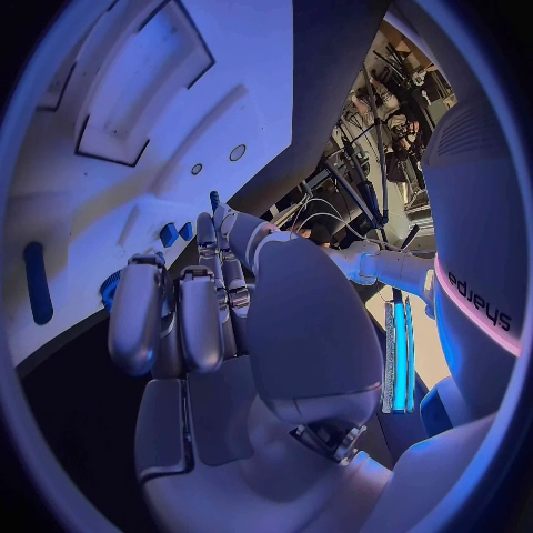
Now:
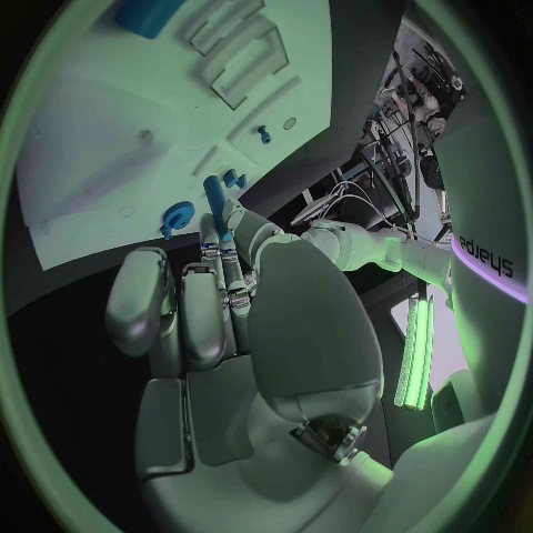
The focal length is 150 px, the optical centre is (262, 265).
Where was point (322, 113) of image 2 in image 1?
[282, 132]
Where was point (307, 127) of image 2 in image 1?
[262, 151]
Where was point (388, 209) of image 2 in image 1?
[353, 211]
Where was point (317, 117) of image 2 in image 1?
[275, 136]
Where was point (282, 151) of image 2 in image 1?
[234, 184]
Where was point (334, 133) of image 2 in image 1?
[298, 150]
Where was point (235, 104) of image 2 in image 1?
[136, 157]
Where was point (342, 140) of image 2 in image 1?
[306, 156]
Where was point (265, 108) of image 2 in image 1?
[196, 141]
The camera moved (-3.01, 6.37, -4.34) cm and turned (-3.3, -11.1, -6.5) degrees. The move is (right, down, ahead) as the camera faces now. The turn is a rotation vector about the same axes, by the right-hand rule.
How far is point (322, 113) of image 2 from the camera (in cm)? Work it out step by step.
Match in image 1: (282, 132)
Lens distortion: too large to triangulate
Estimated depth ≈ 20.6 cm
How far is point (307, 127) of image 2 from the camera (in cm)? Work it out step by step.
Match in image 1: (262, 151)
Lens distortion: too large to triangulate
Estimated depth ≈ 22.8 cm
